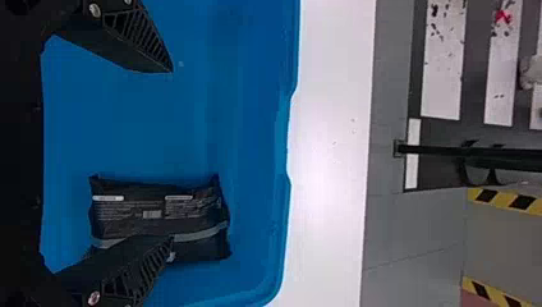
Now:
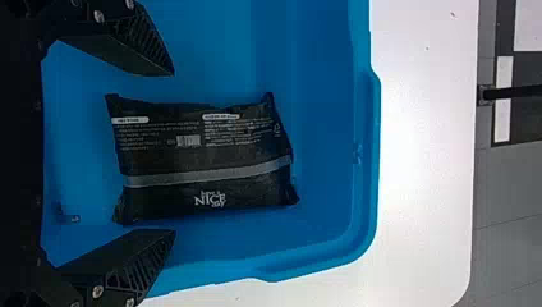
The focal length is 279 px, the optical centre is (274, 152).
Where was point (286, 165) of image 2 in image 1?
[224, 228]
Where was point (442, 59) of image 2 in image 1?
[344, 151]
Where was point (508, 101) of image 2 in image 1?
[416, 155]
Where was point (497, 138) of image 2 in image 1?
[408, 185]
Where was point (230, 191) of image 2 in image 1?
[180, 250]
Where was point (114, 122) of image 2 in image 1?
[95, 199]
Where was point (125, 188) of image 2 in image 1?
[95, 249]
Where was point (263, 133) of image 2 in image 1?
[209, 207]
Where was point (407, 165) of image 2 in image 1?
[315, 227]
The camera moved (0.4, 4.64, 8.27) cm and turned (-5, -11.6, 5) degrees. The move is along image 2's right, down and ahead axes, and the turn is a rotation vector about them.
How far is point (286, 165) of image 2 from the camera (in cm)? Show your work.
In image 1: (224, 228)
Lens distortion: small
Corrected for the turn = (224, 228) rotated by (5, 11.6, -5) degrees = (287, 203)
Shift in y = 203 - 165 = 38 px
Pixels from centre = 203 - 152 = 51 px
Depth = (focal length * move down - pixels from centre * move ahead) / shift = (279 * 4.64 - 51 * 8.27) / 38 = (1294.56 - 421.77) / 38 = 872.79 / 38 = 23.0 cm
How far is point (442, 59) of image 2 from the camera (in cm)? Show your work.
In image 1: (344, 151)
Lens distortion: small
Corrected for the turn = (344, 151) rotated by (5, 11.6, -5) degrees = (407, 116)
Shift in y = 116 - 59 = 57 px
Pixels from centre = 116 - 152 = -36 px
Depth = (focal length * move down - pixels from centre * move ahead) / shift = (279 * 4.64 - (-36) * 8.27) / 57 = (1294.56 - (-297.72)) / 57 = 1592.28 / 57 = 27.9 cm
